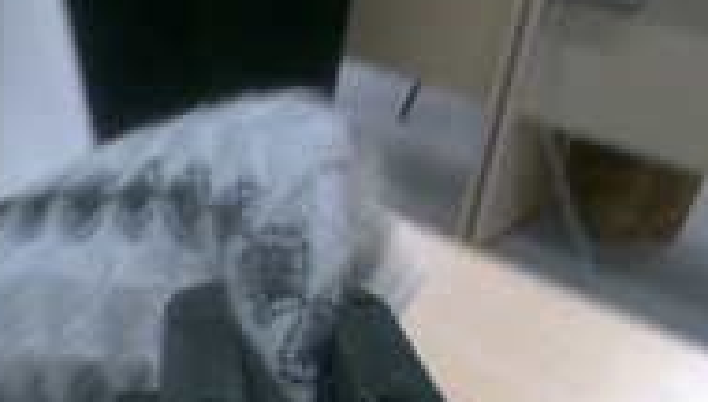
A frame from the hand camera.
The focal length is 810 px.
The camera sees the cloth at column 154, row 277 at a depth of 0.1 m.
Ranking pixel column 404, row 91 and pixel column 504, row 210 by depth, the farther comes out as pixel column 404, row 91.
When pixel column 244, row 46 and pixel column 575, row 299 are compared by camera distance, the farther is pixel column 244, row 46.
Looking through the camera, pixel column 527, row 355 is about 0.5 m away.
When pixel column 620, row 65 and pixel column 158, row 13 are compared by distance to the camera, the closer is pixel column 158, row 13.
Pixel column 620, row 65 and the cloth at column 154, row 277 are 1.7 m apart.
